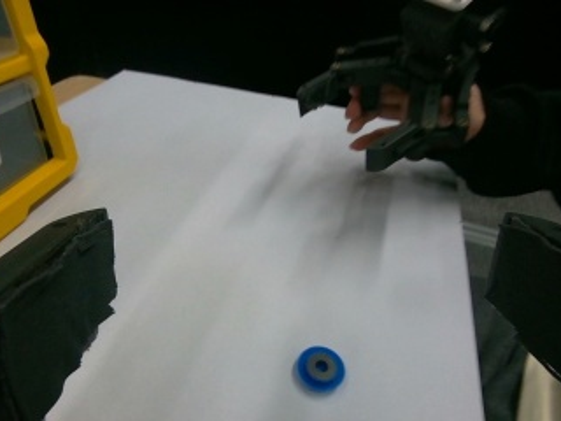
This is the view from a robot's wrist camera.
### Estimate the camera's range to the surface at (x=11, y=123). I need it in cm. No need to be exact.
29 cm

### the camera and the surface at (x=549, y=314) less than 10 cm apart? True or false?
True

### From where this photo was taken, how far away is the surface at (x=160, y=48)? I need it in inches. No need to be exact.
24 in

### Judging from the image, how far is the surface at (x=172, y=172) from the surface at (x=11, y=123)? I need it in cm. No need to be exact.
14 cm

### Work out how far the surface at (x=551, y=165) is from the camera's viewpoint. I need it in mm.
354 mm

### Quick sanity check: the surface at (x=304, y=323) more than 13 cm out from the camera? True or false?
True

